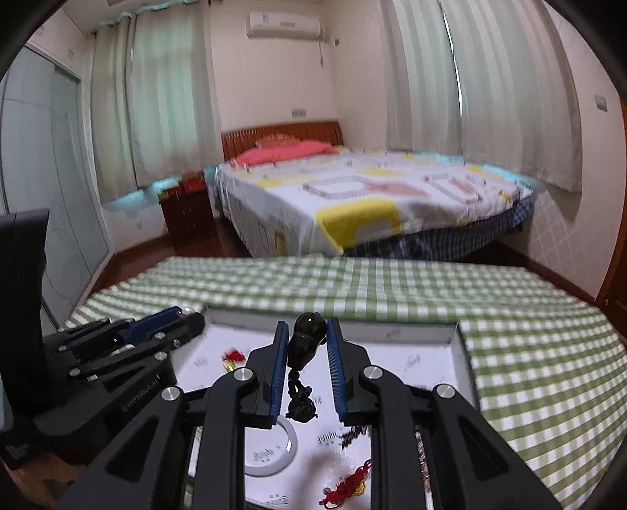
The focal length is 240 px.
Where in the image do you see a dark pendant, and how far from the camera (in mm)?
(308, 337), 116 mm

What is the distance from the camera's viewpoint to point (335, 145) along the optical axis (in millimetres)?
2558

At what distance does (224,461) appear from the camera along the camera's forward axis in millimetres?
41

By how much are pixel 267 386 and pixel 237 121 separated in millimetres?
2624

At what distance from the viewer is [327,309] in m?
0.323

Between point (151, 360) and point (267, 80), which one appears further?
point (267, 80)

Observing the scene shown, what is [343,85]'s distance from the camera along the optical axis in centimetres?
211.1

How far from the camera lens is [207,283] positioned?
1.388 ft

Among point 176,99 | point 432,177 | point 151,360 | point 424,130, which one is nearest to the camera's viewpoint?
point 151,360

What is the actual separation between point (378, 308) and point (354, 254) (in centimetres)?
24.5

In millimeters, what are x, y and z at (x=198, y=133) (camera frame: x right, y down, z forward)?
(-1025, -1301, 1873)

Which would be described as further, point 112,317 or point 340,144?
point 340,144

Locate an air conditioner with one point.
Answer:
(283, 23)

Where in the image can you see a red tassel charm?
[348,485]

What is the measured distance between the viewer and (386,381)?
7.0 cm

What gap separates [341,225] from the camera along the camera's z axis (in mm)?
504

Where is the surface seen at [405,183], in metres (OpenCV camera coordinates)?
(0.347, -0.298, 0.750)

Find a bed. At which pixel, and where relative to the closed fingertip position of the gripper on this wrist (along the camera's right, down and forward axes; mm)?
(372,195), offset (174, -227, 461)

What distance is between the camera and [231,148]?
2107 millimetres

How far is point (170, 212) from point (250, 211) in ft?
4.345

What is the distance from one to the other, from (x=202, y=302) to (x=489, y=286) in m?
0.519

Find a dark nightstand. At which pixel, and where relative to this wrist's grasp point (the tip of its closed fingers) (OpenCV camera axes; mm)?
(188, 214), offset (-1047, -525, 1792)
